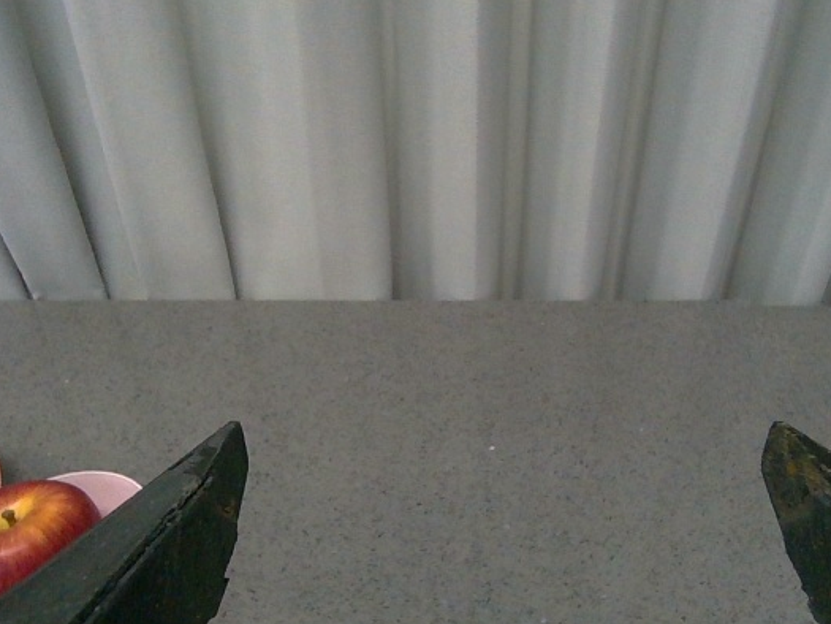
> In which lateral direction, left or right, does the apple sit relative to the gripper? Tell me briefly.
Left, I think.
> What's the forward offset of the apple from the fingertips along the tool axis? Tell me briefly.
Approx. 14.7 cm.
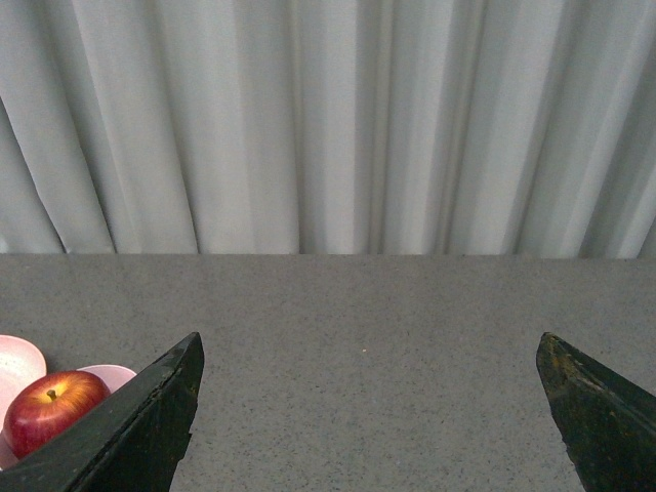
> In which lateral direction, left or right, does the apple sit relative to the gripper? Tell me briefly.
Left, I think.
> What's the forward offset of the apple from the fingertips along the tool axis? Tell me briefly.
Approx. 15.1 cm.
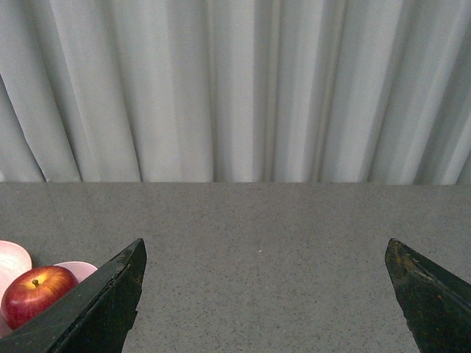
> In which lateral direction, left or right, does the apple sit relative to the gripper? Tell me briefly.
Left, I think.
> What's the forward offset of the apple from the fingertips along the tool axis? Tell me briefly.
Approx. 14.5 cm.
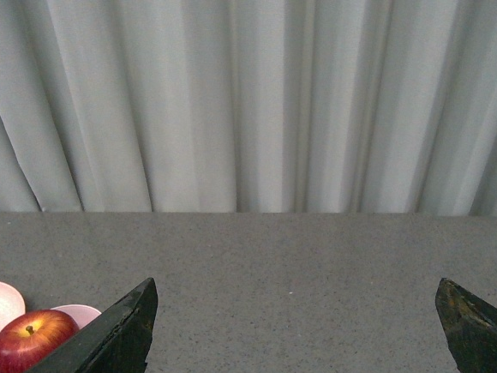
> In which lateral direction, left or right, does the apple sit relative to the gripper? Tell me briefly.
Left, I think.
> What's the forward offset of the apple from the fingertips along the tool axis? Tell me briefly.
Approx. 14.5 cm.
